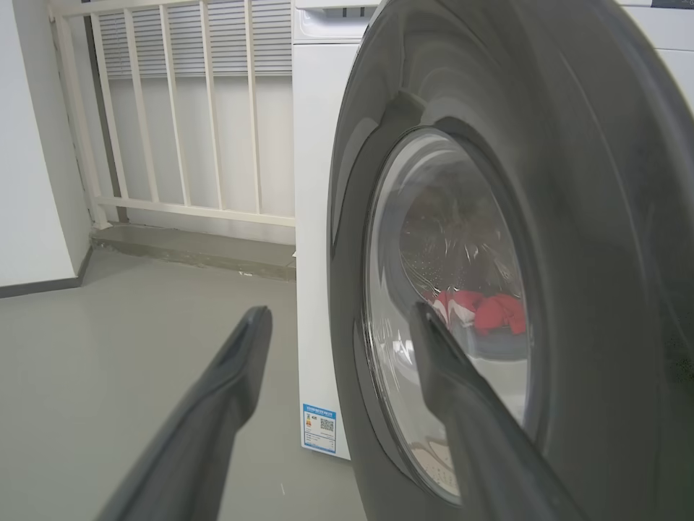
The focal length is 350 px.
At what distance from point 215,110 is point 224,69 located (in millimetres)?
162

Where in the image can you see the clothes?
(482,312)

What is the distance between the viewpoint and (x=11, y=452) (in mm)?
681

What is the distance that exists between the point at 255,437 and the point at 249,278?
90.2 centimetres

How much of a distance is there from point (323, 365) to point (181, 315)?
82.9 centimetres

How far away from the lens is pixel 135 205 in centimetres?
175.1

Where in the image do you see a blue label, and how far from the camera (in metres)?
(319, 427), 0.660 metres

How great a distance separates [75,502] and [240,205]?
1222 mm

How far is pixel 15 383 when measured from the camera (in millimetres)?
884

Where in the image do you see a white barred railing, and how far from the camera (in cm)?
[178,108], 149.8 cm

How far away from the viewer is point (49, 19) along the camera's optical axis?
142.5 cm

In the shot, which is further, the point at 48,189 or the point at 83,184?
the point at 83,184

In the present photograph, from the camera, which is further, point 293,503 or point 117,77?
point 117,77

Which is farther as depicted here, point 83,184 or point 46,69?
point 83,184

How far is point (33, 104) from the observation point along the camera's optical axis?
125.0cm

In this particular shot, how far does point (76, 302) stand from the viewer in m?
1.325

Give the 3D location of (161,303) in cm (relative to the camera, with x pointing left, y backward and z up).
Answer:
(69.3, -131.7, -16.3)

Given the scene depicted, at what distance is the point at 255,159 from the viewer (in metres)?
1.470

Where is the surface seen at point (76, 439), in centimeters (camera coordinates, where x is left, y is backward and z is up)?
(57.9, -72.2, -38.2)

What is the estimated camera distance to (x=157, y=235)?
183.4cm
